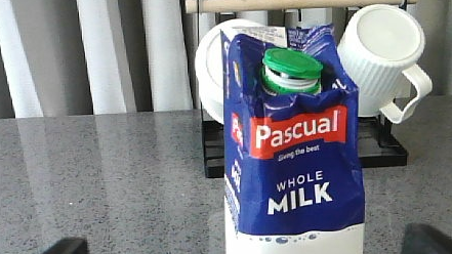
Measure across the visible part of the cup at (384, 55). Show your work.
Actual size: about 11.9 cm
Endpoints: (368, 6), (405, 117)
Size in the image = sqrt((405 - 368)^2 + (117 - 6)^2) = 117 px
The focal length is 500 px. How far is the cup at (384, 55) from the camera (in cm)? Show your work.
Depth = focal length * actual size / size in the image = 500 * 11.9 / 117 = 50.9 cm
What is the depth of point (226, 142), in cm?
29.3
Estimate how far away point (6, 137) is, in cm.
64.2
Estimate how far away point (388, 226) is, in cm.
45.2
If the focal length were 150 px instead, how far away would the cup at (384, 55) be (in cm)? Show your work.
Depth = focal length * actual size / size in the image = 150 * 11.9 / 117 = 15.3 cm
